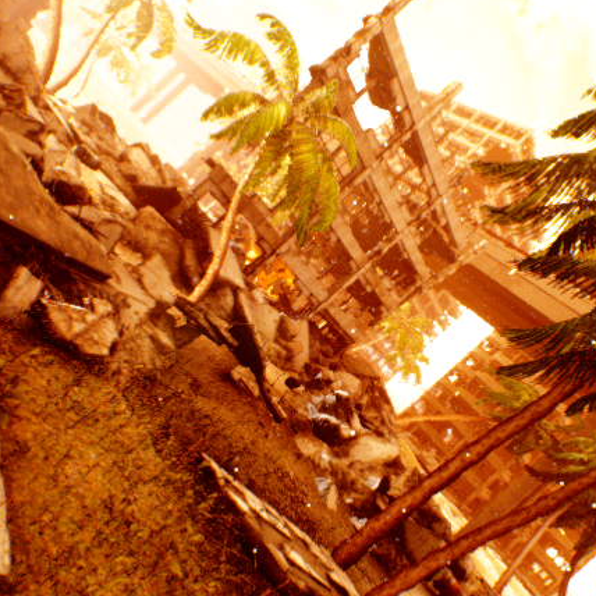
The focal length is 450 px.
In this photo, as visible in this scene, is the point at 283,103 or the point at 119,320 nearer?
the point at 119,320

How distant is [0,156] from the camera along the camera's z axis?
7511 millimetres

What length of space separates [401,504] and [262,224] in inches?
598

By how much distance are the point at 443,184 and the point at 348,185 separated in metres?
6.57

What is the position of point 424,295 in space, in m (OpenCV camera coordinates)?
(20.98, -0.18, 71.90)

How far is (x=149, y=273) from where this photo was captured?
12048 millimetres

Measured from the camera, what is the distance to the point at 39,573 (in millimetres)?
3651

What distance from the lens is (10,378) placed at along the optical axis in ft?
17.5

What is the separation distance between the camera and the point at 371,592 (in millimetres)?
6158

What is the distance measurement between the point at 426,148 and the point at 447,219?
534 centimetres

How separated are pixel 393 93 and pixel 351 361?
18181 mm

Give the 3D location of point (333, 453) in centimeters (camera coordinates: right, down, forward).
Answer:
(132, 562, 1554)

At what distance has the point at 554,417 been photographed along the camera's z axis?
43723 millimetres

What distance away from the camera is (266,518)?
776 centimetres

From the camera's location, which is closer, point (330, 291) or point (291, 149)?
point (291, 149)

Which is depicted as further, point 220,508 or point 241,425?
point 241,425

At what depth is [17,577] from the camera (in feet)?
11.5

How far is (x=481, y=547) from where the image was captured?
3573cm

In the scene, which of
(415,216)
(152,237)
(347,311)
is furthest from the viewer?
(347,311)

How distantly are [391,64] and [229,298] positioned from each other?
12425mm

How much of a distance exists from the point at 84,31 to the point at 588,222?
74765 mm

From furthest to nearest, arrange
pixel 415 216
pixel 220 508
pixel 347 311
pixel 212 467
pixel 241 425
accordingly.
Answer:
pixel 347 311 → pixel 415 216 → pixel 241 425 → pixel 212 467 → pixel 220 508

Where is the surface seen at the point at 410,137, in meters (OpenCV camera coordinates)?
(5.64, -7.85, 22.37)
